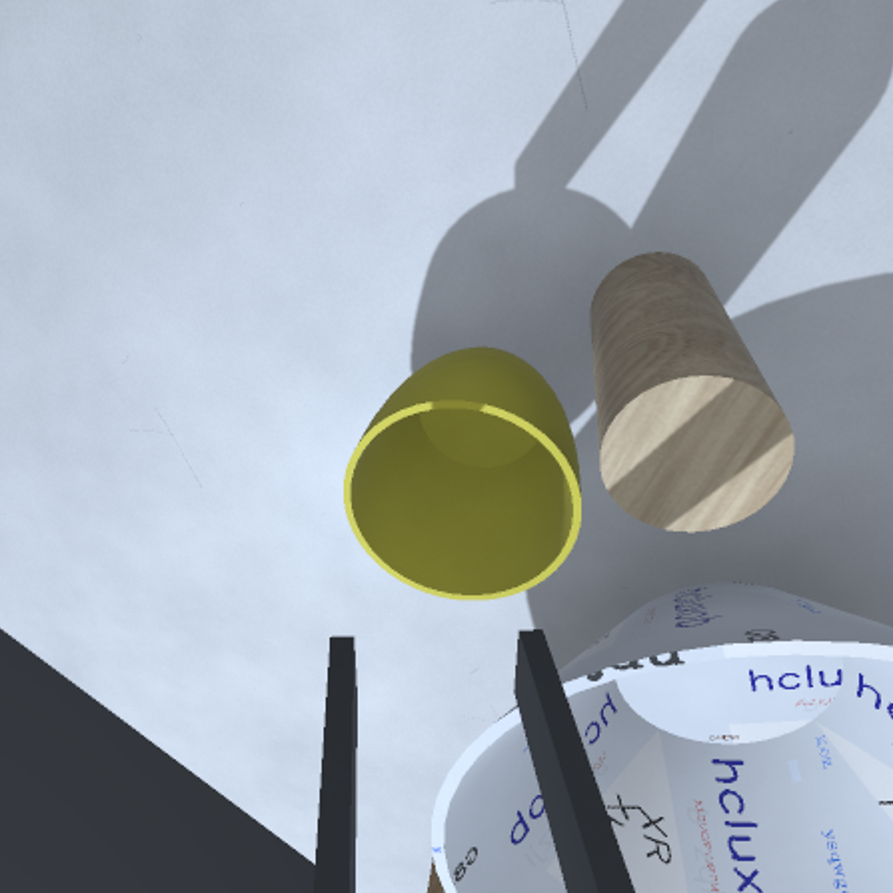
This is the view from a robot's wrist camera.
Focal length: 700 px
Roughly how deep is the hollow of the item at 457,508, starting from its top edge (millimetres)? 51
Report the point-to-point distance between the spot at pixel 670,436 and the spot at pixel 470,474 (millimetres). 99
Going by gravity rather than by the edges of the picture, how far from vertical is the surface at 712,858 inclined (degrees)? 33
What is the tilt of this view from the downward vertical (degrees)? 30
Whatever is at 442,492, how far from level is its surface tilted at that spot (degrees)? 77
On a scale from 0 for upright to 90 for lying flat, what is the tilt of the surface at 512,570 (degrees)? 1
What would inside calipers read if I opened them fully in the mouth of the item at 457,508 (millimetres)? 52
